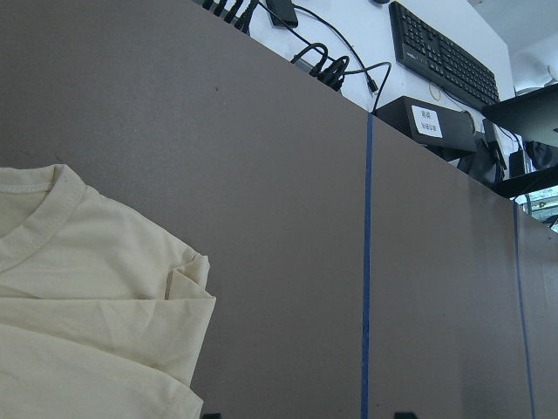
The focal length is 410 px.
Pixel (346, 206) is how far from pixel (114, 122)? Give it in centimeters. 25.9 cm.
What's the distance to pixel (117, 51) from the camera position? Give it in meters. 0.324 m.
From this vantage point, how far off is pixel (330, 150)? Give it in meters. 0.463 m.
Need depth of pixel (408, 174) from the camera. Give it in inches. 21.9 in.
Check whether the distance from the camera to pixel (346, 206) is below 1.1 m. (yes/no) Yes.
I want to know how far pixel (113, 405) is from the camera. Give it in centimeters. 25.3 cm.
